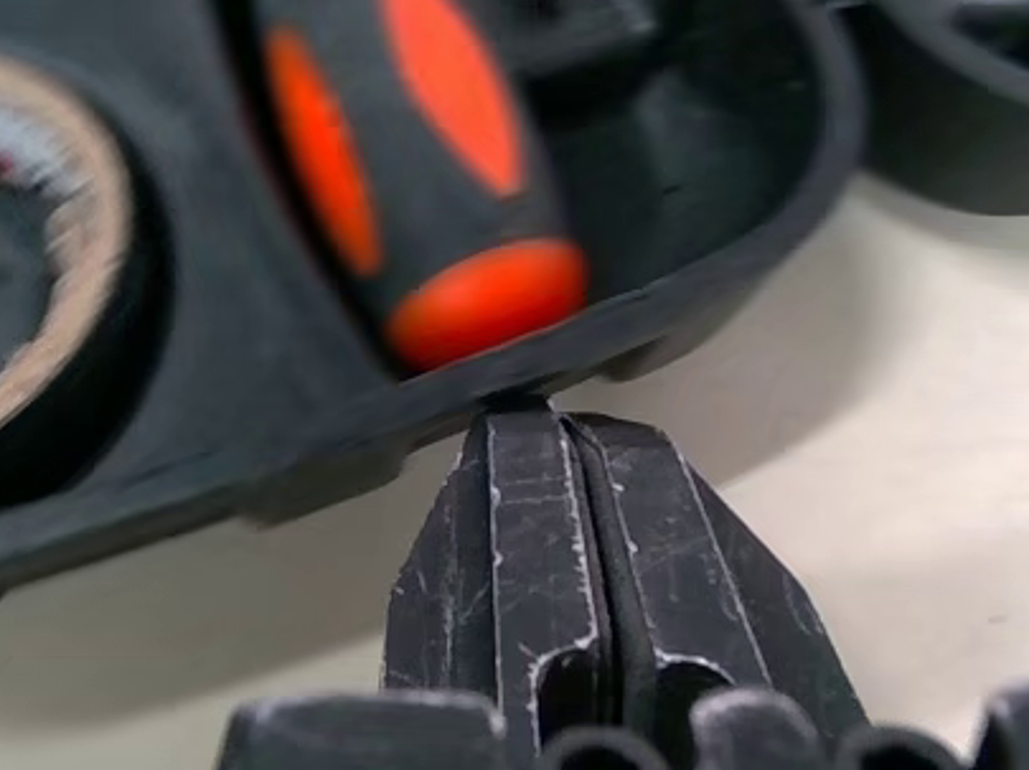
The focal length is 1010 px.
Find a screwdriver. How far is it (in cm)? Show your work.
Position in the image: (417, 158)
Edges: (275, 106), (473, 25)
Span in the image = √((473 − 275)² + (106 − 25)²) = 214 px
Actual span ≈ 2.5 cm
Depth = focal length × actual span ÷ span in the image = 1010 × 2.5 ÷ 214 = 11.8 cm
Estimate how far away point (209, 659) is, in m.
0.11
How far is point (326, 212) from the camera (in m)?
0.11
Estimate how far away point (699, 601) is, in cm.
6.7
